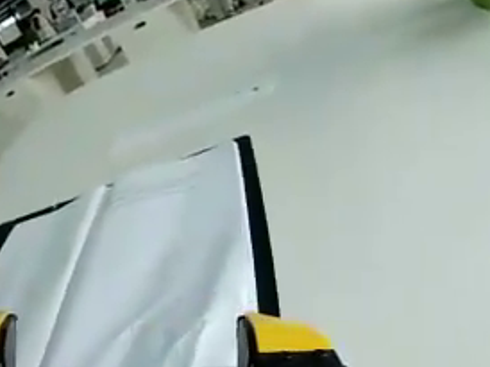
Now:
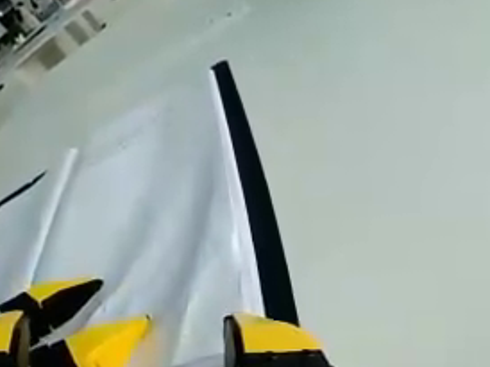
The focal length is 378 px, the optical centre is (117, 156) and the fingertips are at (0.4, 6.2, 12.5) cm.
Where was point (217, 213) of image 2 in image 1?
[230, 268]
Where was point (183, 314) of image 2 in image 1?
[199, 336]
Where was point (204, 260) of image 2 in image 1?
[217, 299]
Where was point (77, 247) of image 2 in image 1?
[104, 280]
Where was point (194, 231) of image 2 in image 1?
[209, 277]
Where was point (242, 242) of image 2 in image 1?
[248, 291]
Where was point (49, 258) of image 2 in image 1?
[77, 286]
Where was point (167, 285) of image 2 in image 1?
[185, 315]
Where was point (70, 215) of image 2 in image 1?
[97, 252]
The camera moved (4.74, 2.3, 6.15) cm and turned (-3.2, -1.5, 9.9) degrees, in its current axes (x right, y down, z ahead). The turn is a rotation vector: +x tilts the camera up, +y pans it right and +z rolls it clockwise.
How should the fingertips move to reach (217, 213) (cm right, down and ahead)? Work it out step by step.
Match in image 1: (230, 268)
Lens distortion: too large to triangulate
Depth by eye ≈ 21.2 cm
Right of the camera ≈ 5.8 cm
Down from the camera ≈ 3.3 cm
From the fingertips = (right, down, depth) − fingertips = (5.8, 3.3, 21.2) − (0.4, 6.2, 12.5) = (5.4, -2.9, 8.7) cm
Would closing now pinch that exact spot? no
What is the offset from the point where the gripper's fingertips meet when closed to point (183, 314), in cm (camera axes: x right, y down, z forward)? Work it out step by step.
Match in image 1: (199, 336)
Lens distortion: too large to triangulate
Depth by eye ≈ 17.4 cm
Right of the camera ≈ 3.3 cm
Down from the camera ≈ 7.9 cm
From the fingertips = (right, down, depth) − fingertips = (3.3, 7.9, 17.4) − (0.4, 6.2, 12.5) = (2.9, 1.7, 4.9) cm
Would closing now pinch that exact spot? no
